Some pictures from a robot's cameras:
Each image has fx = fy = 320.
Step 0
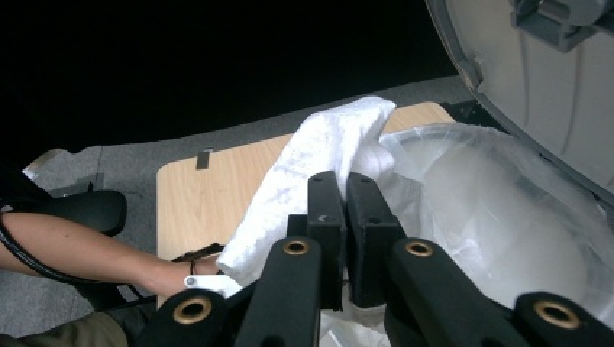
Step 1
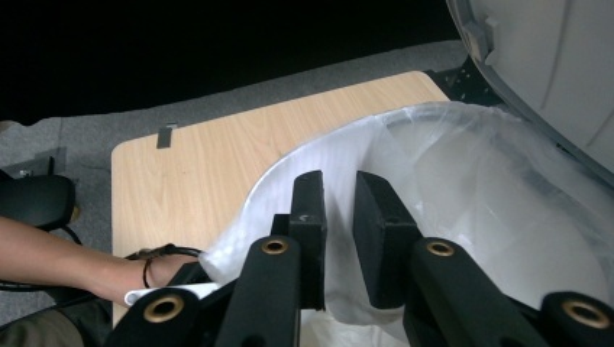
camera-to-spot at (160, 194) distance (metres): 0.466
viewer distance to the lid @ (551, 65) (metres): 0.163
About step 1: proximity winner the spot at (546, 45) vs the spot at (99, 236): spot at (546, 45)
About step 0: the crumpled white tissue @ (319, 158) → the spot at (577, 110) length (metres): 0.165
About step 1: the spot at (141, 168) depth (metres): 0.492
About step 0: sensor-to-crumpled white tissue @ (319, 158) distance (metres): 0.122
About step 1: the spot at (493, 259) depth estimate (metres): 0.257
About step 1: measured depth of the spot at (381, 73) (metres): 1.472
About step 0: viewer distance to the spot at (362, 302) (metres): 0.079
